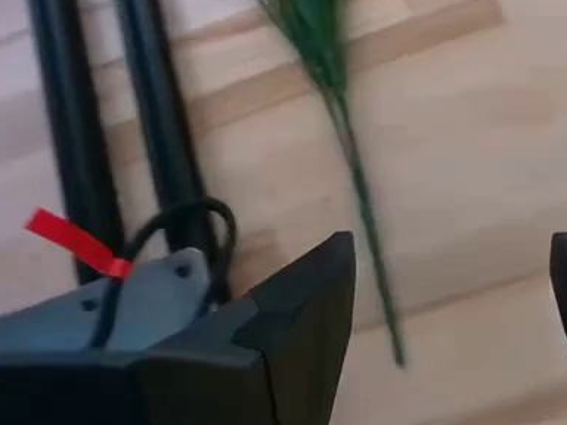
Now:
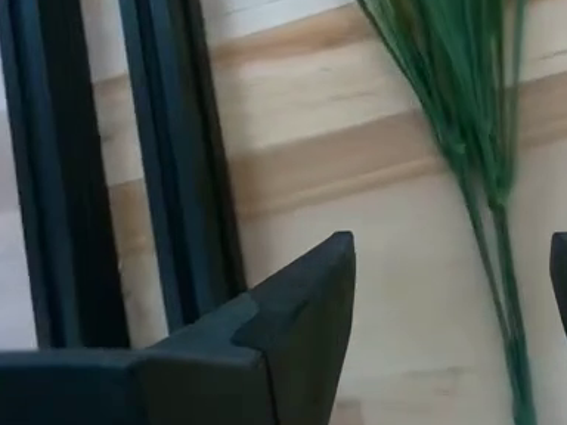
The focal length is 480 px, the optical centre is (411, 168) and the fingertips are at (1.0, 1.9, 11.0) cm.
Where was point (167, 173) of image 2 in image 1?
[152, 112]
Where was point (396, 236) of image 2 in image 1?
[288, 130]
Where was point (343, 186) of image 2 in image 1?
[256, 107]
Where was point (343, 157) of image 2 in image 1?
[255, 91]
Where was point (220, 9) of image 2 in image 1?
[176, 16]
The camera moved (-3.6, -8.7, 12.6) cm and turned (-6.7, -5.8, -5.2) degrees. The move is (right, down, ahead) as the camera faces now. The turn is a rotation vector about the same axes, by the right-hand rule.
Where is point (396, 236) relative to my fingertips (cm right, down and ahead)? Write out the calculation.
Same point in image 1: (288, 130)
Lens distortion: small
Without the rotation = (288, 130) rotated by (6.7, 5.8, 5.2) degrees = (343, 65)
Shift in y = 65 - 236 = -171 px
Pixels from centre = 65 - 168 = -103 px
Depth = (focal length * move down - pixels from centre * move ahead) / shift = (480 * (-8.7) - (-103) * 12.6) / (-171) = (-4176 - (-1297.8)) / (-171) = -2878.2 / (-171) = 16.8 cm
Right of the camera = (x - centre x) * depth / focal length = (396 - 411) * 16.8 / 480 = -0.5 cm
Down from the camera = (y - centre y) * depth / focal length = (236 - 168) * 16.8 / 480 = 2.4 cm
Offset = (right, down, depth) - fingertips = (-0.5, 2.4, 16.8) - (1.0, 1.9, 11.0) = (-1.5, 0.5, 5.8) cm
Would closing now pinch that exact spot? no
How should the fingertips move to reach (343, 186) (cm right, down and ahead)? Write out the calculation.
Same point in image 1: (256, 107)
Lens distortion: small
Without the rotation = (256, 107) rotated by (6.7, 5.8, 5.2) degrees = (314, 40)
Shift in y = 40 - 186 = -146 px
Pixels from centre = 40 - 168 = -128 px
Depth = (focal length * move down - pixels from centre * move ahead) / shift = (480 * (-8.7) - (-128) * 12.6) / (-146) = (-4176 - (-1612.8)) / (-146) = -2563.2 / (-146) = 17.6 cm
Right of the camera = (x - centre x) * depth / focal length = (343 - 411) * 17.6 / 480 = -2.5 cm
Down from the camera = (y - centre y) * depth / focal length = (186 - 168) * 17.6 / 480 = 0.7 cm
Offset = (right, down, depth) - fingertips = (-2.5, 0.7, 17.6) - (1.0, 1.9, 11.0) = (-3.5, -1.2, 6.6) cm
Would closing now pinch that exact spot? no
